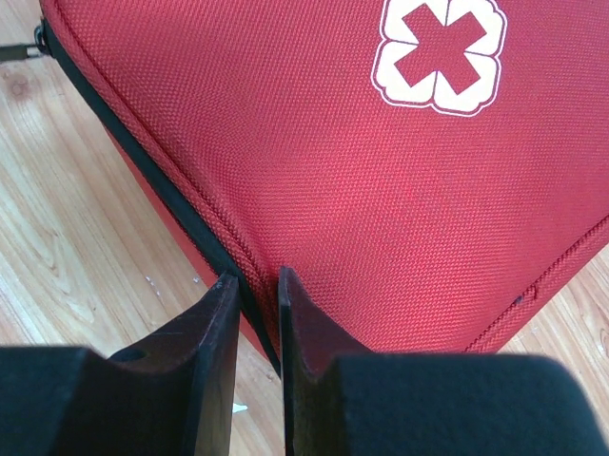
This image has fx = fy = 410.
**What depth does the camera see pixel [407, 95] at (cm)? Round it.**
17

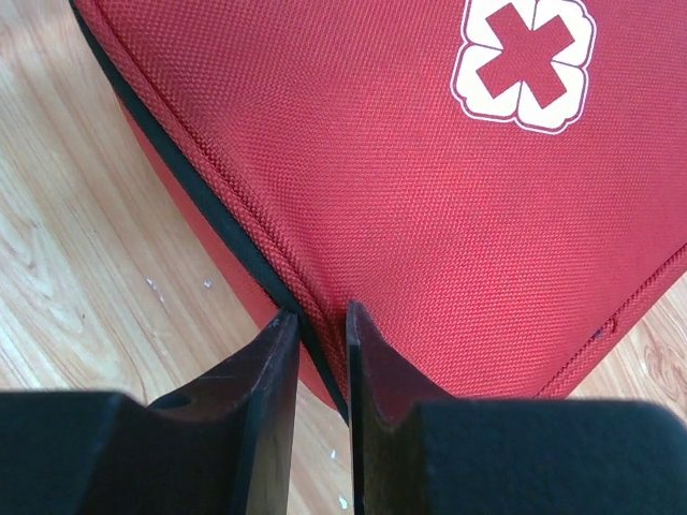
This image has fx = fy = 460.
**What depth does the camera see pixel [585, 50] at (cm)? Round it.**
17

